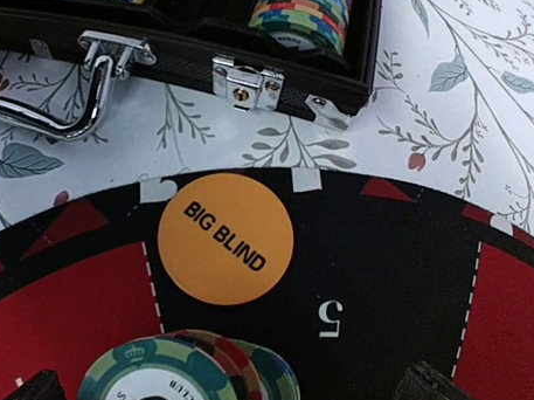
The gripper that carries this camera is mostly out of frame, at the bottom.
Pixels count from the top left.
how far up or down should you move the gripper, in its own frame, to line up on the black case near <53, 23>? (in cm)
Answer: 8.8 cm up.
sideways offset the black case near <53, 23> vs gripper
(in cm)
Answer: 7.4 cm left.
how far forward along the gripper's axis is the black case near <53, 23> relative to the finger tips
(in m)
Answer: 0.100 m.
